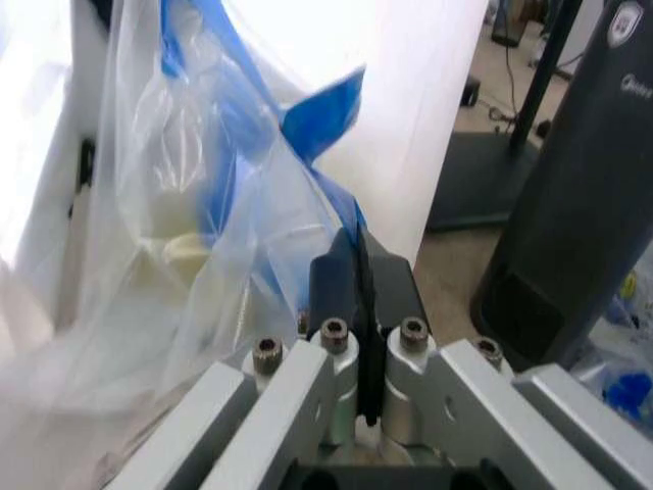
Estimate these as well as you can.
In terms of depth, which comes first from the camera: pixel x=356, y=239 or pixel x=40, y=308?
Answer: pixel x=356, y=239
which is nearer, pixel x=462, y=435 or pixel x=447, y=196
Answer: pixel x=462, y=435
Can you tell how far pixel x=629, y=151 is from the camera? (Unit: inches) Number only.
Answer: 20.3
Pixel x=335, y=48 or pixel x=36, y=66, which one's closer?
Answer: pixel x=36, y=66
